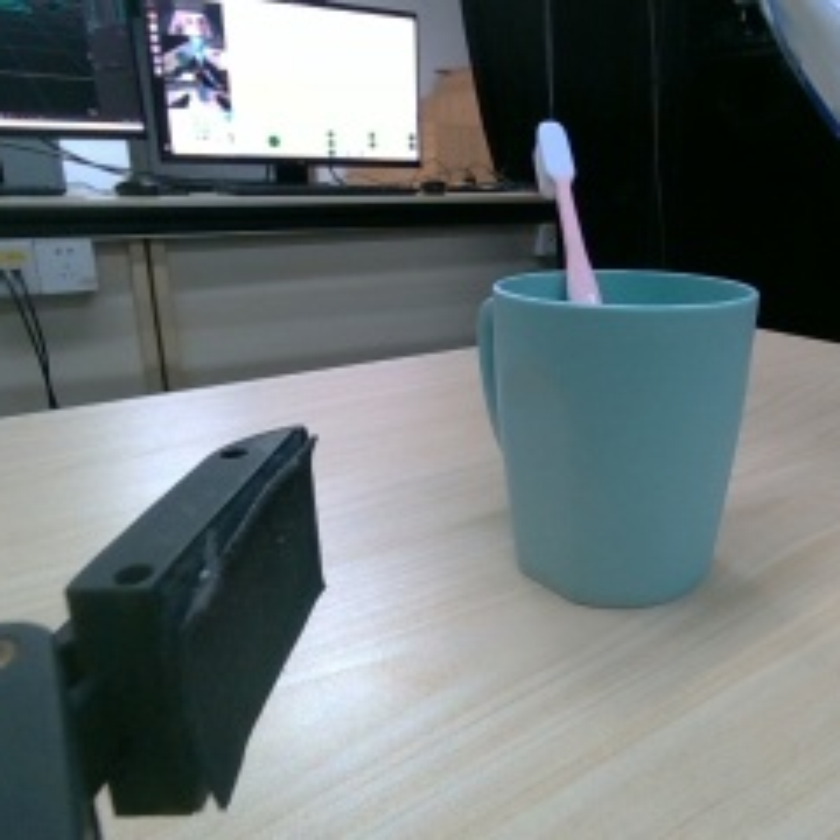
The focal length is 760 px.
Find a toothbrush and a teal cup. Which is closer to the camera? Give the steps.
Toothbrush: pixel (551, 148), depth ≈ 30.2 cm
Teal cup: pixel (614, 376), depth ≈ 21.8 cm
Compare the depths: 21.8 < 30.2
Closer: teal cup
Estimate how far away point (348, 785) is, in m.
0.177
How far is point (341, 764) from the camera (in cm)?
18.2
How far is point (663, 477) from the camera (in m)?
0.232
